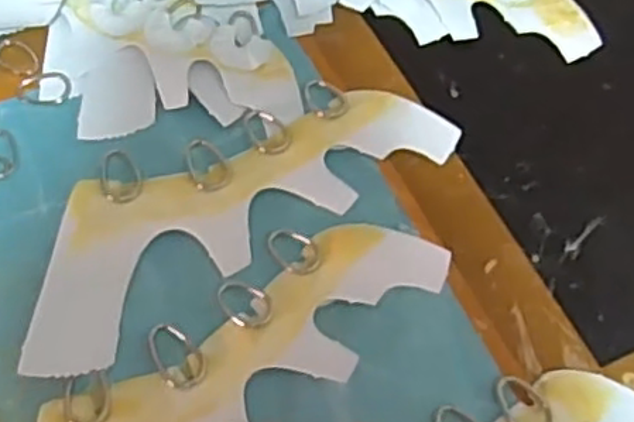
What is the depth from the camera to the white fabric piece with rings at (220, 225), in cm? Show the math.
Edges: (18, 372), (439, 115)
Physical span across the line of sight: about 24.7 cm
Span in pixels = sqrt((439 - 18)^2 + (372 - 115)^2) = 493 px
Focal length: about 810 px
Distance from the camera = focal length * physical span / span in pixels = 810 * 24.7 / 493 = 40.6 cm
